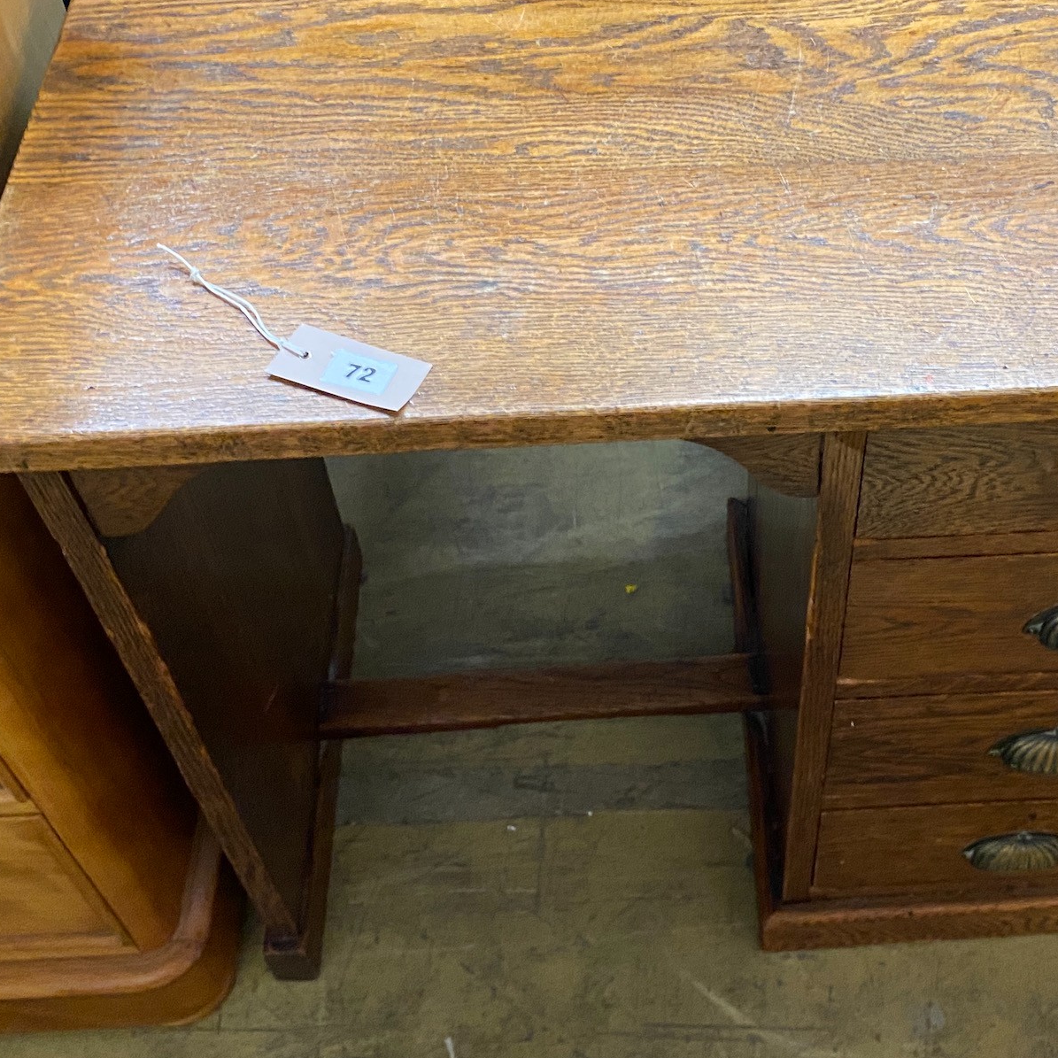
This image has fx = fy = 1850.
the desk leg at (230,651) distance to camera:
1286 millimetres.
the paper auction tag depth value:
955 millimetres.
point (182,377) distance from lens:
955 millimetres.
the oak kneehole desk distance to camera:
1015 millimetres.
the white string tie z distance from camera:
985 millimetres.
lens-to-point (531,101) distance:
1104 millimetres.
